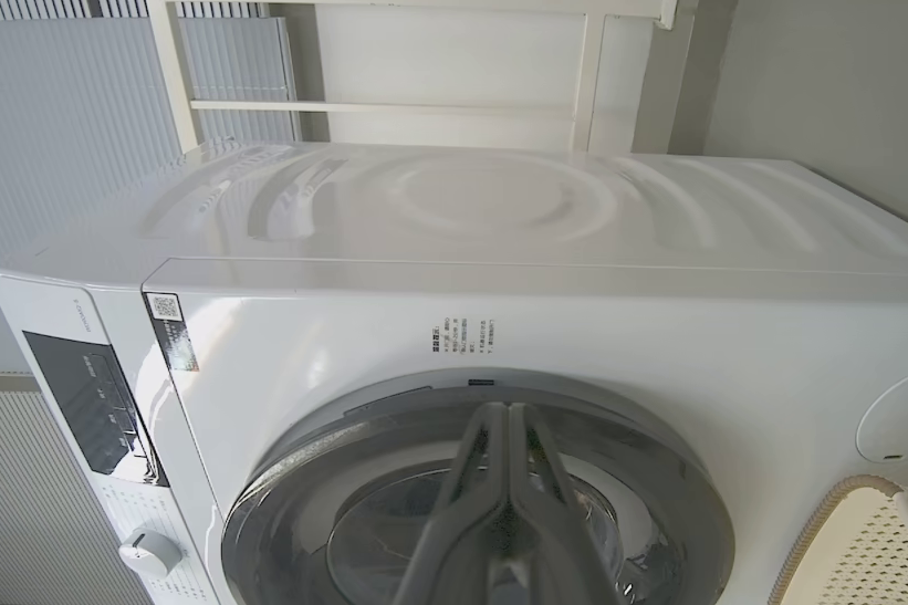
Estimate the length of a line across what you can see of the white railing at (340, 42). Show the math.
Physical size ≈ 73.9 cm
Edges: (155, 42), (602, 42)
Apparent size = 602 − 155 = 447 px
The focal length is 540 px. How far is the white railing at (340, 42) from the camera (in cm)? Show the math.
Distance from the camera = focal length × physical size ÷ apparent size = 540 × 73.9 ÷ 447 = 89.3 cm
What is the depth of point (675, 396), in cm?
40.6
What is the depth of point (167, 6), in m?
0.83
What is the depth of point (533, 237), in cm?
43.6
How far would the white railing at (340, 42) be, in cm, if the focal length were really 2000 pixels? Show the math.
Distance from the camera = focal length × physical size ÷ apparent size = 2000 × 73.9 ÷ 447 = 330.6 cm
